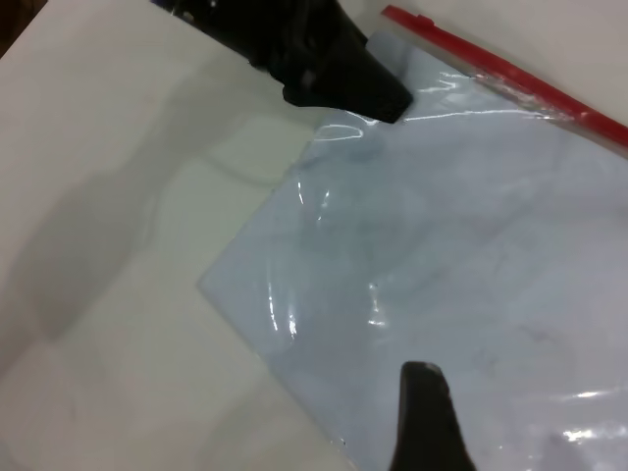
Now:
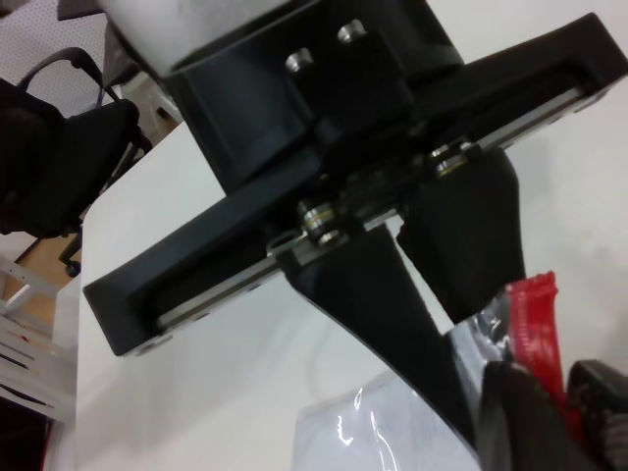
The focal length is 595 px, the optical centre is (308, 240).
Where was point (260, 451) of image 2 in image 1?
[170, 297]
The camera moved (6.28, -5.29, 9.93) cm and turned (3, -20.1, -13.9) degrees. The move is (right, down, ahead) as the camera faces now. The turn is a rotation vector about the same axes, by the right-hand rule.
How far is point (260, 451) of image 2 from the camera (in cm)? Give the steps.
In image 1: (170, 297)
Lens distortion: small
With the camera's turn undone = (170, 297) rotated by (-3, 20.1, 13.9) degrees = (366, 318)
Parallax in y = 318 - 451 = -133 px
Pixels from centre = 318 - 240 = 78 px
Depth = (focal length × move down - pixels from centre × move ahead) / parallax = (595 × (-5.29) - 78 × 9.93) / (-133) = (-3147.55 - 774.54) / (-133) = -3922.09 / (-133) = 29.5 cm
